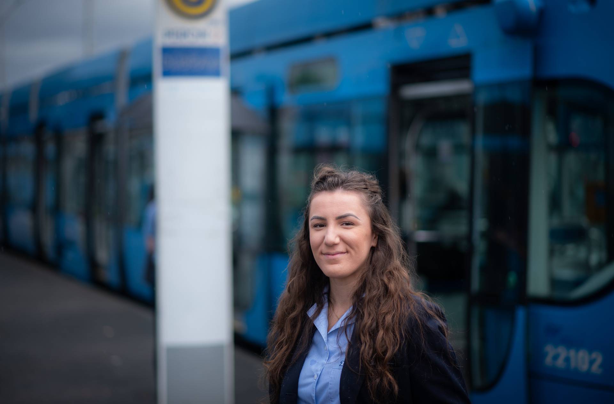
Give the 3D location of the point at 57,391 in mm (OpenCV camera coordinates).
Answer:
(-2229, 1693, 5961)

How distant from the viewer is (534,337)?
3.91m

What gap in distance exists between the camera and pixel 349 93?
5.46 m

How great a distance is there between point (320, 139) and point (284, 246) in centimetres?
110

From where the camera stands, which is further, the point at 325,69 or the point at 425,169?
the point at 425,169

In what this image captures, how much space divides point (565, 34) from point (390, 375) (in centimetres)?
271

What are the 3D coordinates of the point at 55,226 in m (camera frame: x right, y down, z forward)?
(-4.84, 0.48, 12.85)

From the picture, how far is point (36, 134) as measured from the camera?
14000 millimetres

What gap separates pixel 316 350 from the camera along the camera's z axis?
6.78 feet

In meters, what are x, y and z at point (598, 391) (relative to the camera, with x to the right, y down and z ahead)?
(1.56, 1.01, 3.59)

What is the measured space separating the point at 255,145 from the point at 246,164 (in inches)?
10.2

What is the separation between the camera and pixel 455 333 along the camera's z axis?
4.77m

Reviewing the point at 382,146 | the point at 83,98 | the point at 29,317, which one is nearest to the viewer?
the point at 382,146

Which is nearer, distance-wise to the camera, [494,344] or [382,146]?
[494,344]

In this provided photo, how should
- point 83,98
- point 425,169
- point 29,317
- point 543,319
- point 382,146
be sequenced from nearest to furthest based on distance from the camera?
point 543,319
point 382,146
point 425,169
point 29,317
point 83,98

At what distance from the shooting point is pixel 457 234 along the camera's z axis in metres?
7.53

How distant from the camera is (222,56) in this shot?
4.10m

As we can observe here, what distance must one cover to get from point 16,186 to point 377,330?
51.7 ft

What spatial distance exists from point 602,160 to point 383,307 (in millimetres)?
2283

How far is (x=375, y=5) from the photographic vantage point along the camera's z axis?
5.09 metres

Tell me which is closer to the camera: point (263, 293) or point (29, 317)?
point (263, 293)

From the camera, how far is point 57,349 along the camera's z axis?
24.7 ft

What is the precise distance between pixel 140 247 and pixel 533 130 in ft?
20.3
